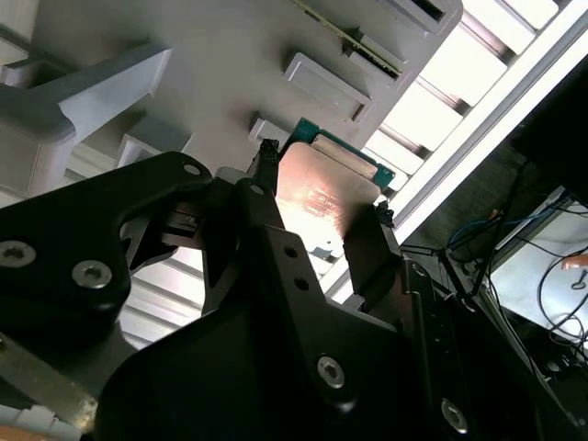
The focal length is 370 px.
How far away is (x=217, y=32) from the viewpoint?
0.727 ft

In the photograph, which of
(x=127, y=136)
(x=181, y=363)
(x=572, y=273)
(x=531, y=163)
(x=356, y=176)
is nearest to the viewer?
(x=181, y=363)

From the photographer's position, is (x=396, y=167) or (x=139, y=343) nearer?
(x=396, y=167)

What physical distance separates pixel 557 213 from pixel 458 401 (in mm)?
1343

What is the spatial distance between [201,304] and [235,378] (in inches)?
12.42

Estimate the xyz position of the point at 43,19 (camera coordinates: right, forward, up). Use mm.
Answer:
(-152, 220, 122)

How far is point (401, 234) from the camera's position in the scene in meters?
0.311

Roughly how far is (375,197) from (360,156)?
0.058ft

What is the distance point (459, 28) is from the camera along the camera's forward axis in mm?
224

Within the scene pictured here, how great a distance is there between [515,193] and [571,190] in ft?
0.988

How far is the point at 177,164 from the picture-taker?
10.5 cm

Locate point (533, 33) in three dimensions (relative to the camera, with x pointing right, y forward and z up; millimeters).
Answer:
(151, 226, 116)

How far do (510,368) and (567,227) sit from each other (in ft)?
4.423

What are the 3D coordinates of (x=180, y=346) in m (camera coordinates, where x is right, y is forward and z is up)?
(-0.019, 0.063, -0.022)

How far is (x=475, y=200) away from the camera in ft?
4.173

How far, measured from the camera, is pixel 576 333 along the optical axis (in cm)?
144.5

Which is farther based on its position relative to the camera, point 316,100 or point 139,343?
point 139,343

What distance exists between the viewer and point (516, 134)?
44.87 inches

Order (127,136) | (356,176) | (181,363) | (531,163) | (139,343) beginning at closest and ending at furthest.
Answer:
(181,363) → (356,176) → (127,136) → (139,343) → (531,163)

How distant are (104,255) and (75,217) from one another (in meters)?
0.012

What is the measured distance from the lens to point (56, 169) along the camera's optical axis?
12.5 centimetres

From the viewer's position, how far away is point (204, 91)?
24.1cm

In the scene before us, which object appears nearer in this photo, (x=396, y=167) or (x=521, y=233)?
(x=396, y=167)
